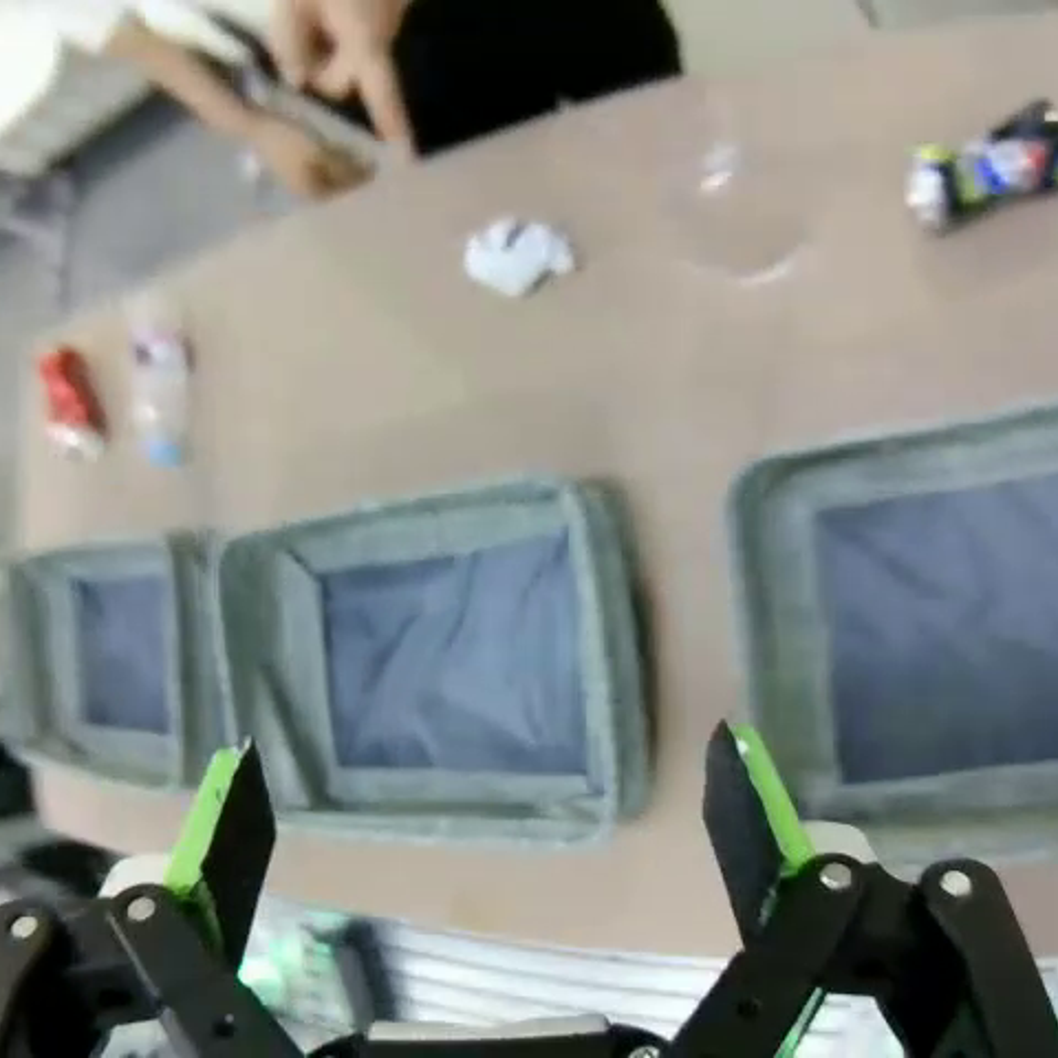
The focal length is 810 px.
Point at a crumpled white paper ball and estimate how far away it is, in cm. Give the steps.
Position in the image: (516, 252)
Edge pixels: (463, 257), (576, 257)
Size in pixels = 576 - 463 = 113 px
Physical size ≈ 7.6 cm
Distance = focal length * physical size / size in pixels = 810 * 7.6 / 113 = 54.5 cm
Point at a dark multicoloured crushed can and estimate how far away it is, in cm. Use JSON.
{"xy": [997, 166], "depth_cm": 33.8}
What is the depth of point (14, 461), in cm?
260.3
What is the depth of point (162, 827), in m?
0.743
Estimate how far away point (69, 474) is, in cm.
84.2
